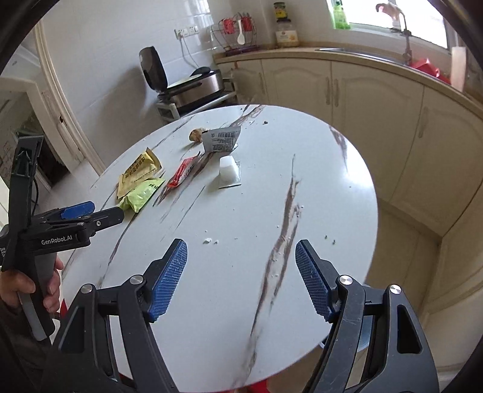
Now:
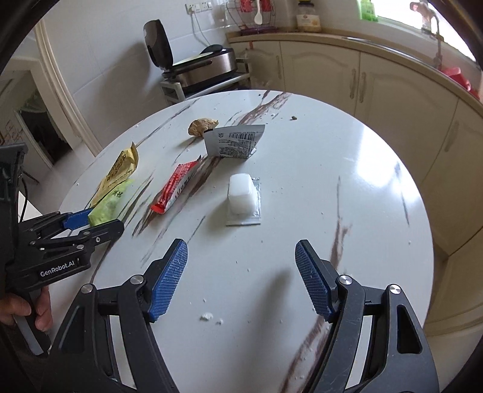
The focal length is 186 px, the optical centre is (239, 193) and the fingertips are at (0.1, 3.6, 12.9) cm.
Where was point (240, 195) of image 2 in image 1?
[226, 166]
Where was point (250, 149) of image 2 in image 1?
[233, 144]
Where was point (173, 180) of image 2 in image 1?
[182, 167]
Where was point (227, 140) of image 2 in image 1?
[217, 139]
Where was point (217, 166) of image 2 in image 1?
[211, 158]
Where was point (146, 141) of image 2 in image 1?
[155, 149]
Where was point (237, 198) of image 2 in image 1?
[225, 169]
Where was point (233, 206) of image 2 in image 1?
[222, 175]
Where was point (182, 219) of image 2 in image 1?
[189, 190]
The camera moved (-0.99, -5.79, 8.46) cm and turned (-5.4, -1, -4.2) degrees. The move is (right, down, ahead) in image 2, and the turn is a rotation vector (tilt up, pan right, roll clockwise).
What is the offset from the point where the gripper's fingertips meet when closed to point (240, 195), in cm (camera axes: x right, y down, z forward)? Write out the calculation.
In image 1: (226, 166)
Lens distortion: small
Without the rotation = (226, 166) rotated by (5.4, 1, 4.2) degrees = (232, 147)
Disparity in y = 147 - 195 = -48 px
Pixels from centre = 147 - 193 = -46 px
Depth = (focal length · move down - pixels from centre · move ahead) / disparity = (186 · (-5.79) - (-46) · 8.46) / (-48) = (-1076.94 - (-389.16)) / (-48) = -687.78 / (-48) = 14.3 cm
Right of the camera = (x - centre x) · depth / focal length = (240 - 239) · 14.3 / 186 = 0.1 cm
Down from the camera = (y - centre y) · depth / focal length = (195 - 193) · 14.3 / 186 = 0.2 cm
From the fingertips = (right, down, depth) - fingertips = (0.1, 0.2, 14.3) - (0.1, 3.6, 12.9) = (0.0, -3.4, 1.4) cm
Between the fingers? no
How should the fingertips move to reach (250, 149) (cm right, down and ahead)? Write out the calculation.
In image 1: (233, 144)
Lens distortion: too large to triangulate
Estimated depth ≈ 19.2 cm
Right of the camera = (x - centre x) · depth / focal length = (250 - 239) · 19.2 / 186 = 1.1 cm
Down from the camera = (y - centre y) · depth / focal length = (149 - 193) · 19.2 / 186 = -4.5 cm
From the fingertips = (right, down, depth) - fingertips = (1.1, -4.5, 19.2) - (0.1, 3.6, 12.9) = (1.0, -8.1, 6.3) cm
Between the fingers? no
